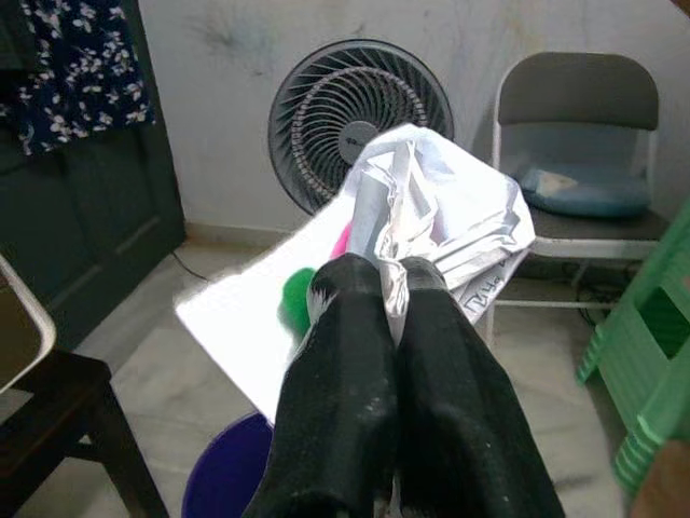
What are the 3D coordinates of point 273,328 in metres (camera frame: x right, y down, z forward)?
(-0.019, 0.020, 0.114)

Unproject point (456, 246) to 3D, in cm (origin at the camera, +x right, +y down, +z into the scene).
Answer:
(2.9, -0.2, 11.4)

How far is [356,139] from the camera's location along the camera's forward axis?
0.59 meters

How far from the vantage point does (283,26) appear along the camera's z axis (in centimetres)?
119.7

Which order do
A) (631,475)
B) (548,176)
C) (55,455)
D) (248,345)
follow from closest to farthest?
(248,345) → (55,455) → (631,475) → (548,176)

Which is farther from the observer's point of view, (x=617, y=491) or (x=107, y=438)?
(x=617, y=491)

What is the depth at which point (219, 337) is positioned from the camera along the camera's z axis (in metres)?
0.11

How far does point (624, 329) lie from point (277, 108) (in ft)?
2.70

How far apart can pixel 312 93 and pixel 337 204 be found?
1.565 ft

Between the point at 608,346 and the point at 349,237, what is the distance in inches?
40.51

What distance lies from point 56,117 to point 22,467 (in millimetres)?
754

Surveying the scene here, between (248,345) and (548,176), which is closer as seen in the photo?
(248,345)

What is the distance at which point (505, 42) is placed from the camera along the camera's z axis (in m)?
1.12

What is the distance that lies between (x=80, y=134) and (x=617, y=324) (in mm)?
1269

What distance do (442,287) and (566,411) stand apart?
3.509ft

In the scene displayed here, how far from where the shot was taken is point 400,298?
0.08 metres

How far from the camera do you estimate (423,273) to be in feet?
0.28

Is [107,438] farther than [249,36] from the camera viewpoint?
No

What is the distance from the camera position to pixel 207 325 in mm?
109

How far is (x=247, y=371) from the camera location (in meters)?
0.10

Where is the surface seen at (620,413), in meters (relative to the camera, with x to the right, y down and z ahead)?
(0.551, 0.322, 0.877)

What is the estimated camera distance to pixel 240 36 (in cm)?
122.8

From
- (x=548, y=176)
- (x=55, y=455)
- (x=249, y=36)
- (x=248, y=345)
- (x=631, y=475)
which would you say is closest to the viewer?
(x=248, y=345)
